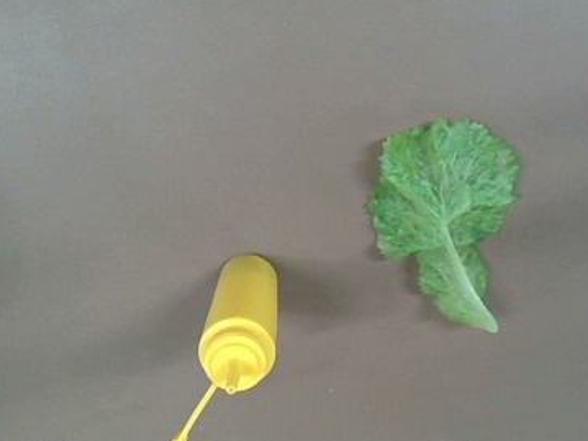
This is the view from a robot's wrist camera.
The range from the camera to pixel column 582, row 330 is 21 in.
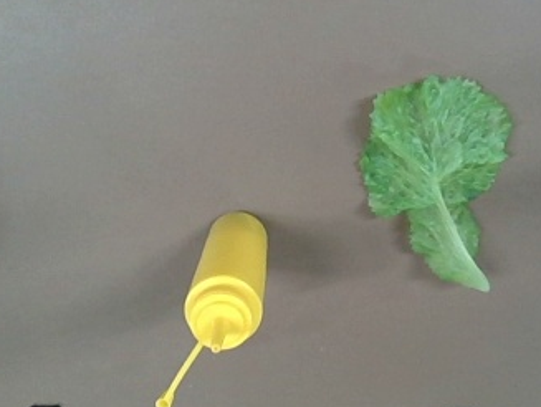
The range from the camera to pixel column 493, row 182 is 20 in.
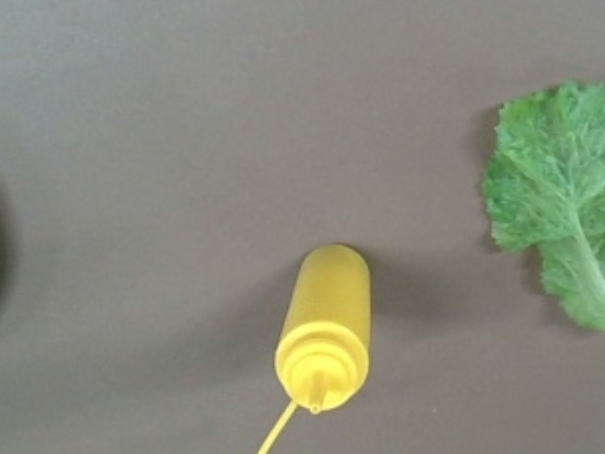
The range from the camera to pixel column 110, row 108 is 20 in.
